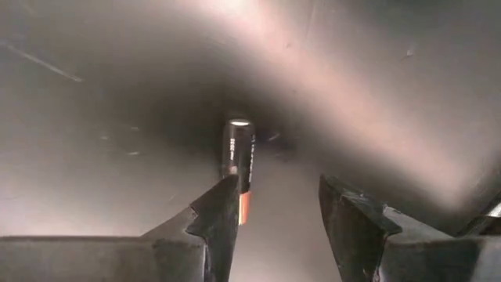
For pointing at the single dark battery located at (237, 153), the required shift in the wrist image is up.
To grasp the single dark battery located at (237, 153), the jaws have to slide left.
